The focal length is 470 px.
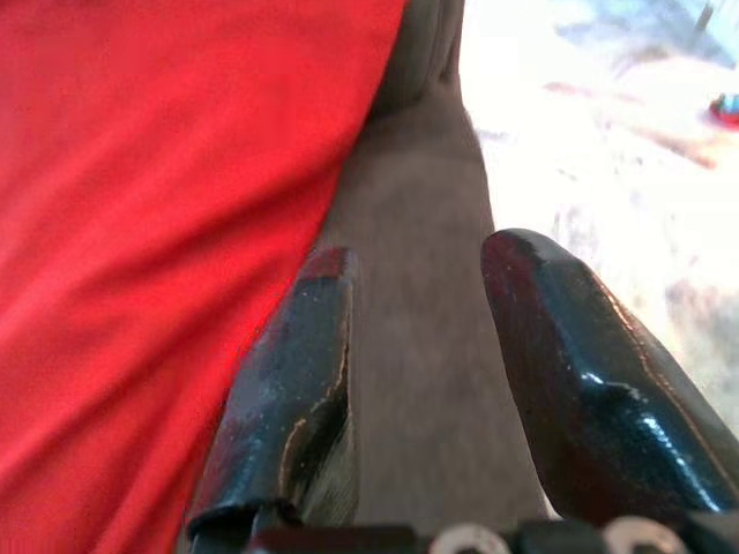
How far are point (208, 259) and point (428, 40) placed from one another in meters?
0.280

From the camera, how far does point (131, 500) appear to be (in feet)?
0.727

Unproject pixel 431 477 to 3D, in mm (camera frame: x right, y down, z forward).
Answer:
(31, 103, 233)

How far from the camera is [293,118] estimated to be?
0.325 m

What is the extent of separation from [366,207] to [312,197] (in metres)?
0.054

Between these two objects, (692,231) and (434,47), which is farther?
(692,231)

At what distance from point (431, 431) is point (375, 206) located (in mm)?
184

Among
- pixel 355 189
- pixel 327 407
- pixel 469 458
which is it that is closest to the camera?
pixel 327 407

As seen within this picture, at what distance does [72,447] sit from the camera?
0.723ft

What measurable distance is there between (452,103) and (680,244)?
0.965m

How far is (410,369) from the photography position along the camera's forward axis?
274mm

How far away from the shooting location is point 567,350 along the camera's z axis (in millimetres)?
61

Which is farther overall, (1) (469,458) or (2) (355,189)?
(2) (355,189)

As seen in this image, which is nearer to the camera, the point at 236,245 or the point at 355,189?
the point at 236,245

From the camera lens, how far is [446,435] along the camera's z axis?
0.250 m

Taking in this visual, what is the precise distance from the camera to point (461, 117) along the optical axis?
456 mm

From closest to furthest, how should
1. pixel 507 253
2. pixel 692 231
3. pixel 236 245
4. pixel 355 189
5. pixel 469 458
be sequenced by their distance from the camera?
pixel 507 253 → pixel 469 458 → pixel 236 245 → pixel 355 189 → pixel 692 231

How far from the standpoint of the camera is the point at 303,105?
1.083 ft

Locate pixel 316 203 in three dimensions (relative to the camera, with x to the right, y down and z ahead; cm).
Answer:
(-3.7, -4.8, 33.4)

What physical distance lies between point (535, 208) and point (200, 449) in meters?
1.145

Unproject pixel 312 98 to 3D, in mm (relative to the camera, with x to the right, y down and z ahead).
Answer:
(-40, -123, 334)

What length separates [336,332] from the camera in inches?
2.51
